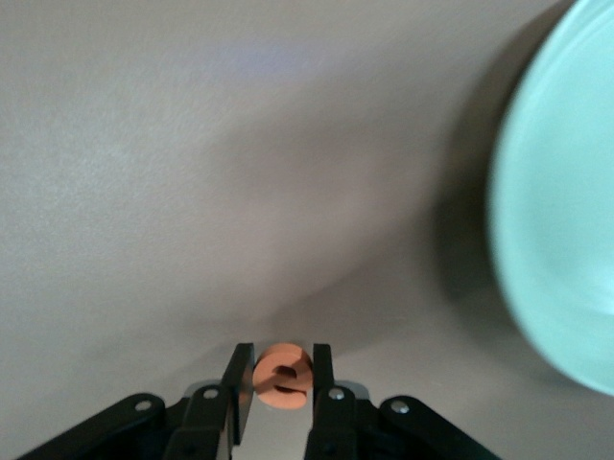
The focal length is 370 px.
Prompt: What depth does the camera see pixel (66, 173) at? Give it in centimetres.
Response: Estimated at 15.5 centimetres.

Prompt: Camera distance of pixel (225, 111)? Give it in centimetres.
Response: It's roughly 15.2 centimetres from the lens.

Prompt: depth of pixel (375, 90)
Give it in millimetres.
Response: Somewhere near 153 millimetres.

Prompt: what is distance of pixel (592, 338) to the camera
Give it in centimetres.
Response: Pixel (592, 338) sits about 17.5 centimetres away.

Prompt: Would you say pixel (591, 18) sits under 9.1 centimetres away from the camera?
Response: No.

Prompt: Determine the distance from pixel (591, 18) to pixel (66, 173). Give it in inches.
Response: Best guess: 8.5 inches.

